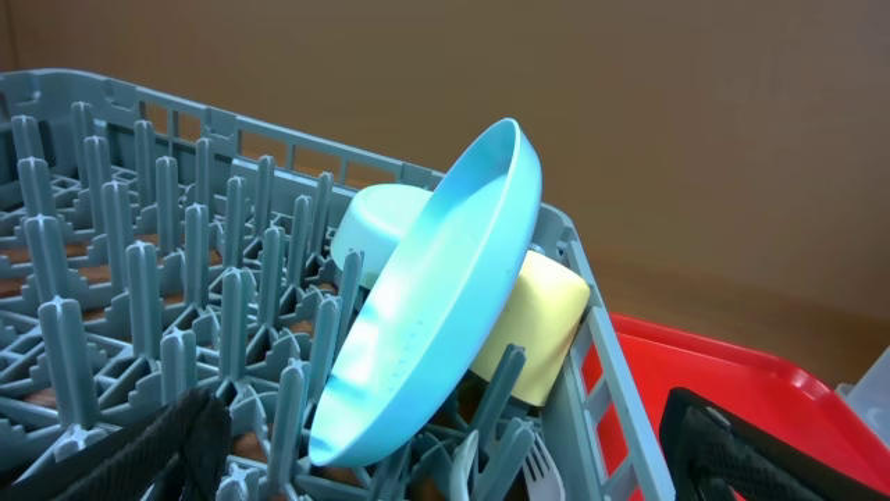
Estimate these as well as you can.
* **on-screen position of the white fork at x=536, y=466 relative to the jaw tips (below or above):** below
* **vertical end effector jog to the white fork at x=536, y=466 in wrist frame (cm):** down 16.7
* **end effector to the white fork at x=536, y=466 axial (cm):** 11.8
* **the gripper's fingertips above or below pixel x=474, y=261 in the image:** below
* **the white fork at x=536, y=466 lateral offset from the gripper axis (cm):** right 5.6
